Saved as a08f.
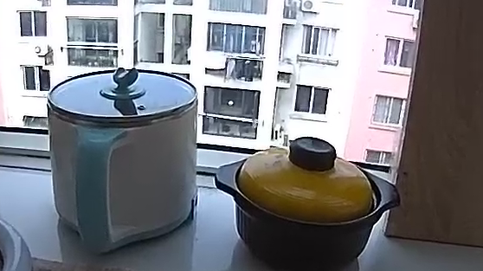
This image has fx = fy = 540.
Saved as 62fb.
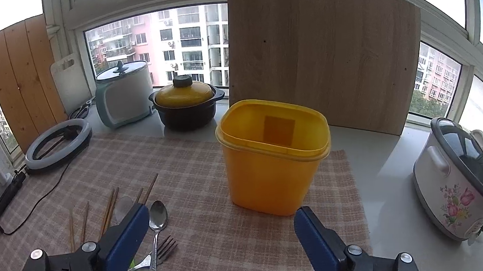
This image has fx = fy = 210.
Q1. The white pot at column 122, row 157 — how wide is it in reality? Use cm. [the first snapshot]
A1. About 16.1 cm.

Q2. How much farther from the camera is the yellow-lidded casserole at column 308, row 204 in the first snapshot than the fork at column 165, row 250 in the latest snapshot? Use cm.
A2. 25.3 cm.

